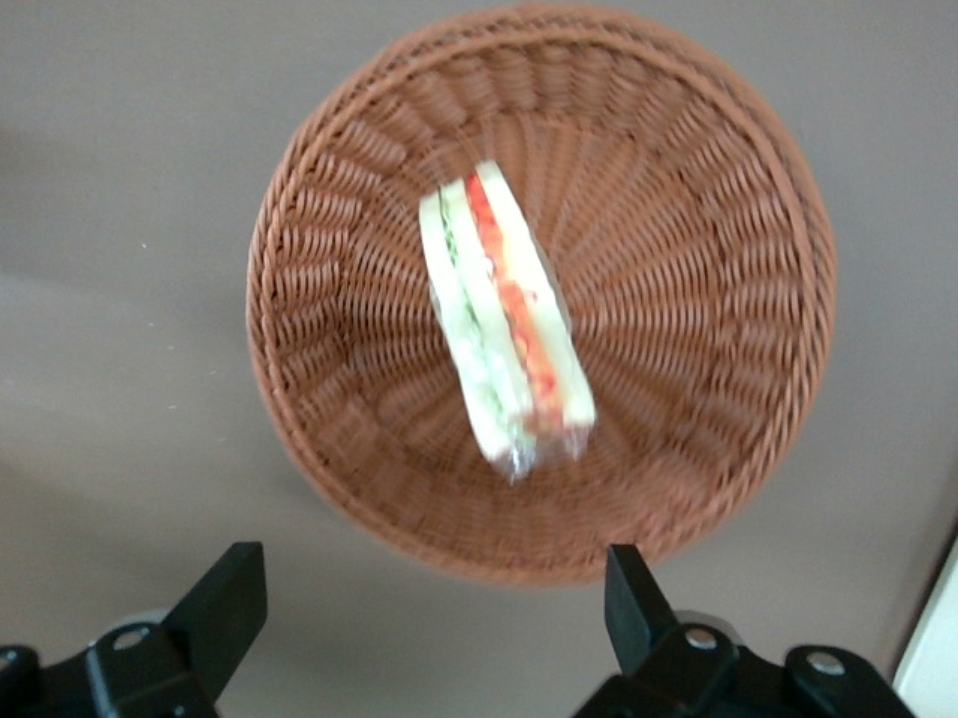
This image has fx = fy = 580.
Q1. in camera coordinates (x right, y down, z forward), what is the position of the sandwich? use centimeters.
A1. (0.8, -2.1, 23.7)

